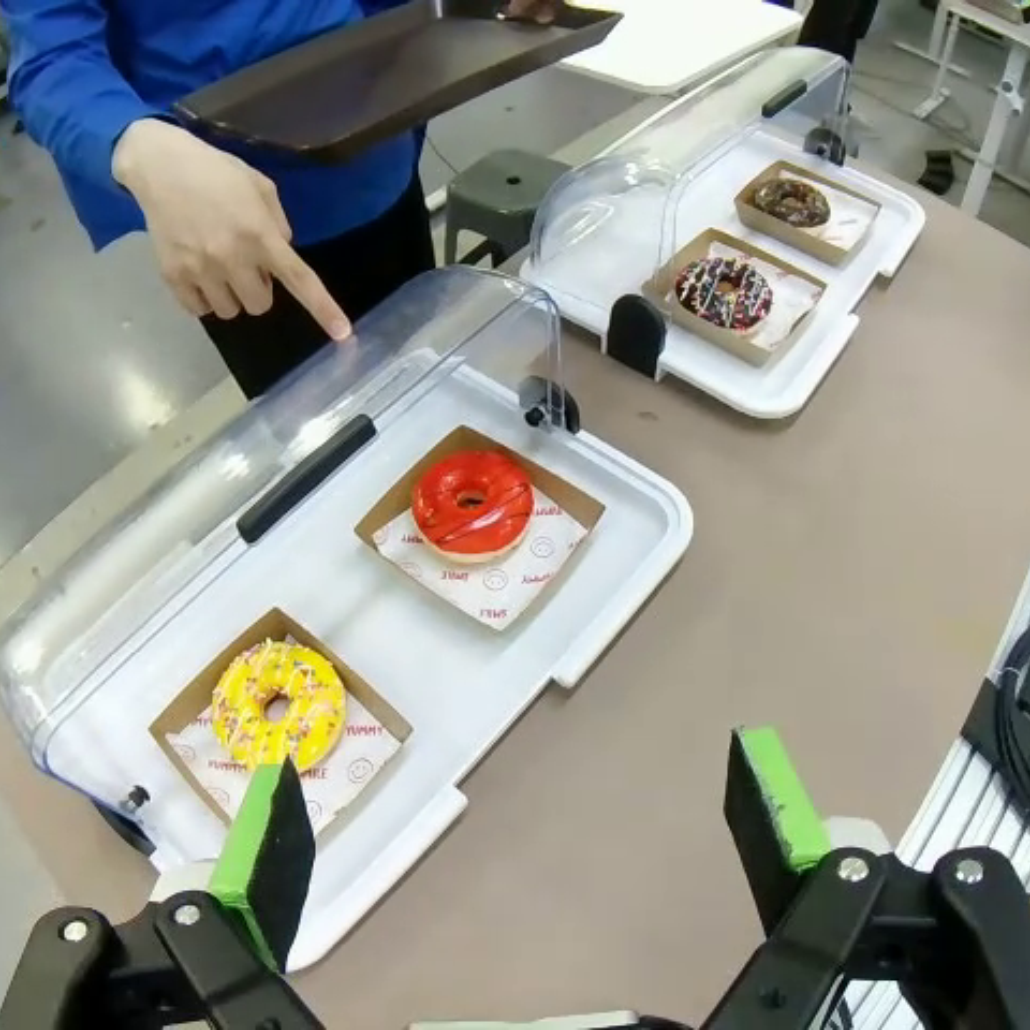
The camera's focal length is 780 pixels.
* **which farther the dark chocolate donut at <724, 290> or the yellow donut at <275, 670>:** The dark chocolate donut
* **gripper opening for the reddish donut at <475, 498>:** 8.9 centimeters
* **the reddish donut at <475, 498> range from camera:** 59.0 centimeters
